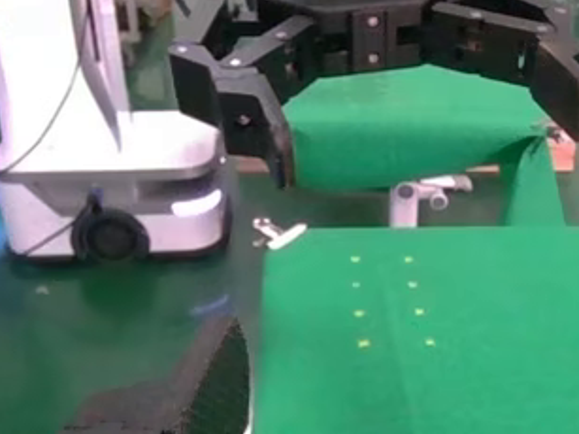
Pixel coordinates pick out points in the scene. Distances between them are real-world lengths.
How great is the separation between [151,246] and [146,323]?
0.924 feet

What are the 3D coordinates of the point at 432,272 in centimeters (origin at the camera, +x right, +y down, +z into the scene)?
(18.1, 7.0, 102.1)

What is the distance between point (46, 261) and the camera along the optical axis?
212.2cm

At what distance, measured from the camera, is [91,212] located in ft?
6.625

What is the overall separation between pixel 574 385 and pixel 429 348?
0.539 feet

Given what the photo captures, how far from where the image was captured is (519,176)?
1.461 metres

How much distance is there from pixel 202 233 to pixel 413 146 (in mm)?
745

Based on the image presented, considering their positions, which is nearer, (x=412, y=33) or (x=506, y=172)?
(x=412, y=33)

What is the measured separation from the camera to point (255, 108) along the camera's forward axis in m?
0.232

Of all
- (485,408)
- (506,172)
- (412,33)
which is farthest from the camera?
(506,172)

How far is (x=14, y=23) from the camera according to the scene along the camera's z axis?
1.876 metres

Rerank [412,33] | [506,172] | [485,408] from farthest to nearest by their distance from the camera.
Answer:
1. [506,172]
2. [485,408]
3. [412,33]

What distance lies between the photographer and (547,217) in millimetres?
1405

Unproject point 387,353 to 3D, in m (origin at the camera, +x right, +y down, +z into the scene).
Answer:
(0.106, 0.147, 0.876)

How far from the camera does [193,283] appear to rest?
1.972m

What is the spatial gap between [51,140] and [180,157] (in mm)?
275

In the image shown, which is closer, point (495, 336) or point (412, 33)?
point (412, 33)

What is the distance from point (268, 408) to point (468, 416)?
197 mm

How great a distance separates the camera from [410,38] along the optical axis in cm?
27.3

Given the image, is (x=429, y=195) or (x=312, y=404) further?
(x=429, y=195)

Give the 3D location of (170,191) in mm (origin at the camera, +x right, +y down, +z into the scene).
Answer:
(-269, -56, 2057)

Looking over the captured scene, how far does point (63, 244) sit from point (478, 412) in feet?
4.834

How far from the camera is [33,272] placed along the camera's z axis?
2.081 meters
